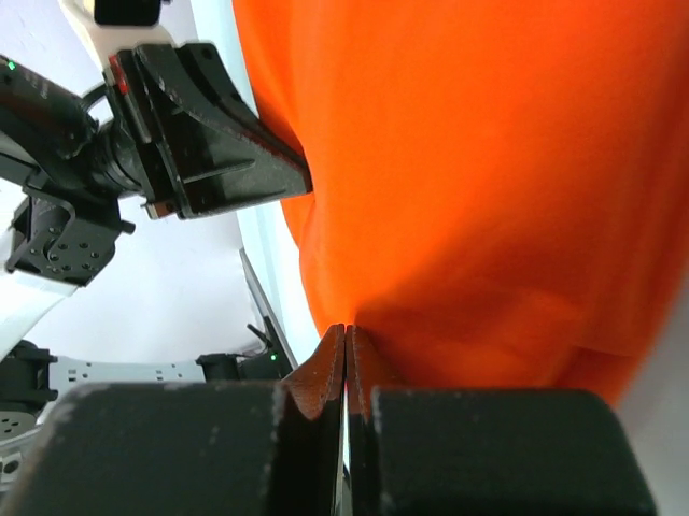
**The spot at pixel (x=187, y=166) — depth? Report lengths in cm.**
approx. 26.3 cm

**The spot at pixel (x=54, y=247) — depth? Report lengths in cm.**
approx. 33.6 cm

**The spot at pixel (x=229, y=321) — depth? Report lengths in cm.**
approx. 104.5 cm

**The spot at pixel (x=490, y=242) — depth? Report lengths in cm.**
approx. 11.9 cm

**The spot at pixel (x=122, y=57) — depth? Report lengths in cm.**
approx. 24.6 cm

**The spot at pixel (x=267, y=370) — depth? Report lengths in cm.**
approx. 66.1 cm

